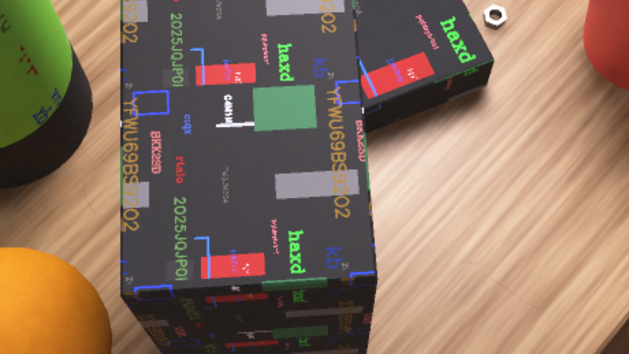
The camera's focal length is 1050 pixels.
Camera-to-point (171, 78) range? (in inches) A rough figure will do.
12
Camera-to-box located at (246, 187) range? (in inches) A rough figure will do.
11
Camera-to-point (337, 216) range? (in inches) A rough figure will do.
11
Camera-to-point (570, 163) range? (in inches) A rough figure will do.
18
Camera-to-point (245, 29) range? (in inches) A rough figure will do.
12
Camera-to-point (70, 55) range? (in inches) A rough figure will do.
17
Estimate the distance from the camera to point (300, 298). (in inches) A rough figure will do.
12
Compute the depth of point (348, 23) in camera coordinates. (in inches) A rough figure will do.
12
